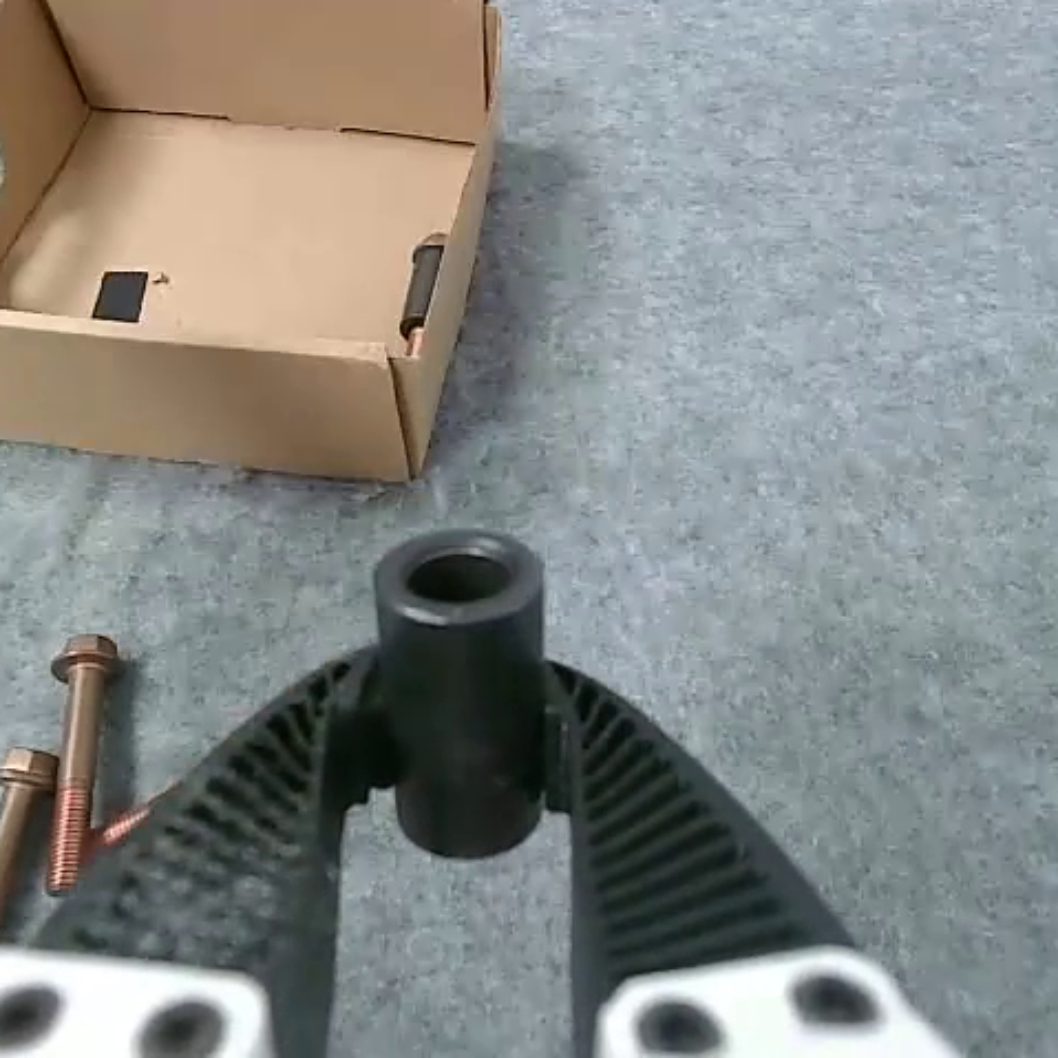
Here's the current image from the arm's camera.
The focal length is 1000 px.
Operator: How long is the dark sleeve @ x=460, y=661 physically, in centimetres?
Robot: 4.3 centimeters
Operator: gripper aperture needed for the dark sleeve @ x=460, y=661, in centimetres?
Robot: 2.0 centimeters
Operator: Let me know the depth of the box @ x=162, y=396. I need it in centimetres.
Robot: 31.5 centimeters
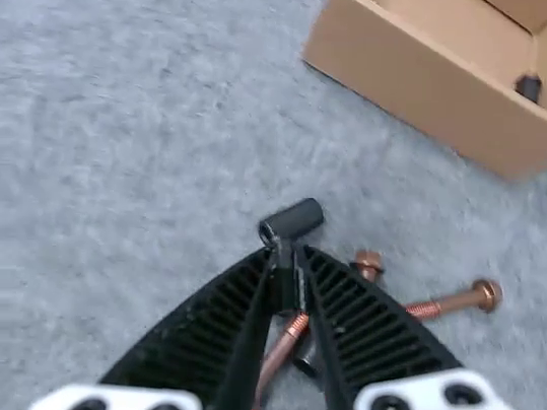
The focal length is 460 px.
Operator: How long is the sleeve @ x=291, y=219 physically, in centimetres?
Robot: 3.8 centimeters
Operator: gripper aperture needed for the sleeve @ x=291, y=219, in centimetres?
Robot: 1.7 centimeters
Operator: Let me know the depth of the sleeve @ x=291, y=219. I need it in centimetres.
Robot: 24.8 centimeters
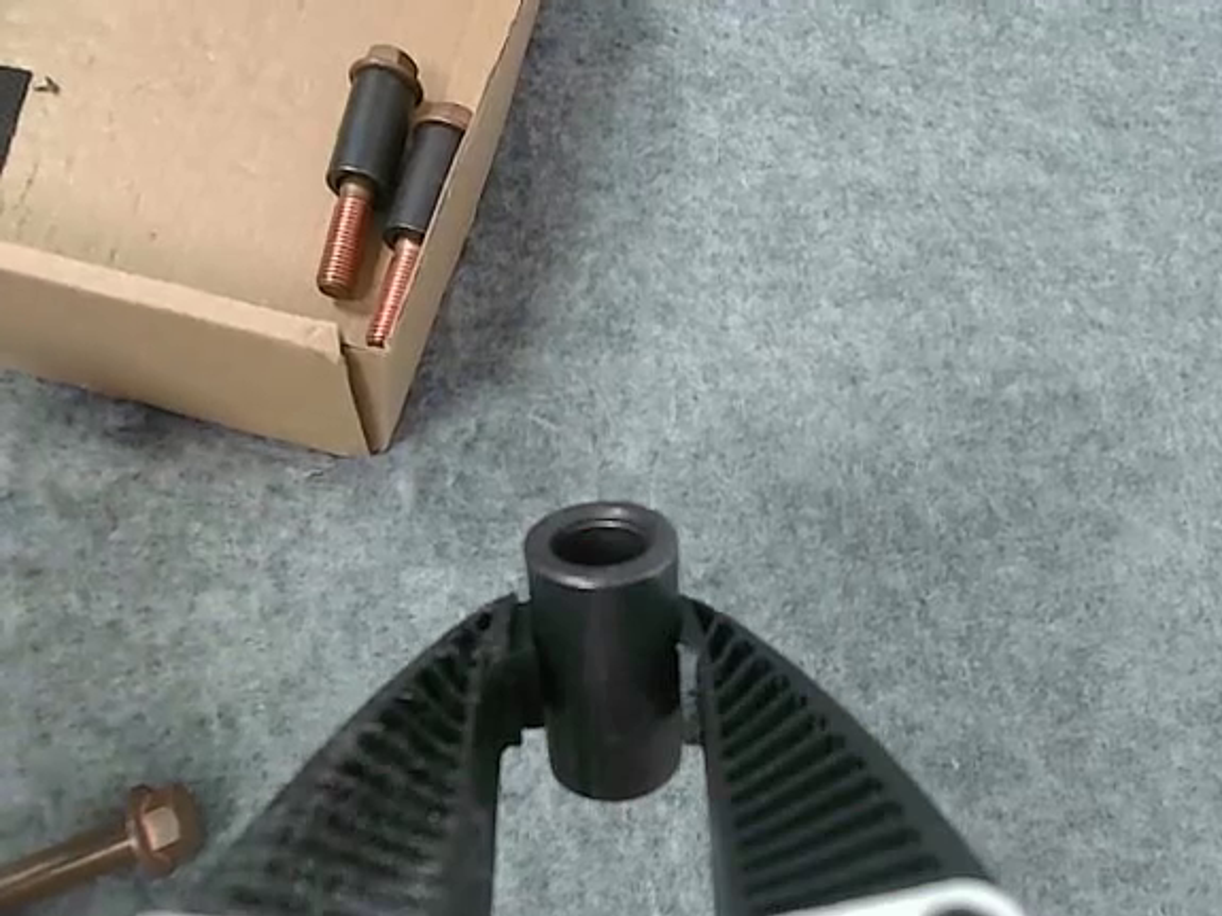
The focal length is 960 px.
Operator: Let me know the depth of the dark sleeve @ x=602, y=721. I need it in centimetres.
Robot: 12.7 centimeters
